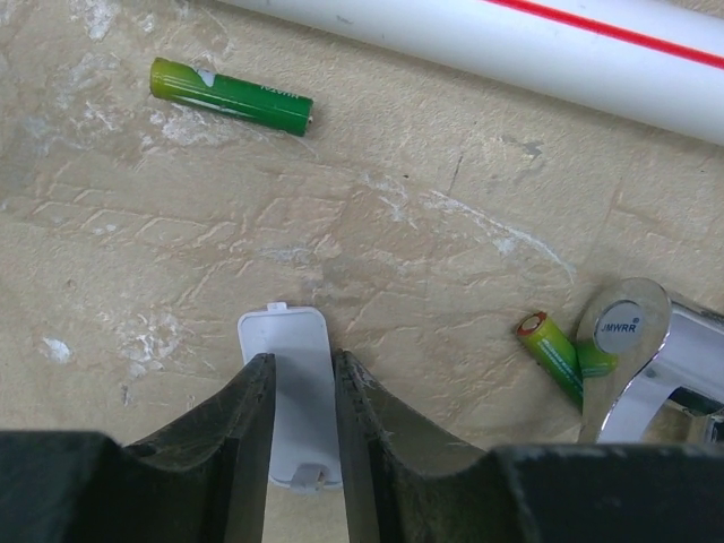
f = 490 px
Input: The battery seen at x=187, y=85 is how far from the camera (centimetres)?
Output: 12.6
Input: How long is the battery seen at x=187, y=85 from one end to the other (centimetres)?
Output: 4.3
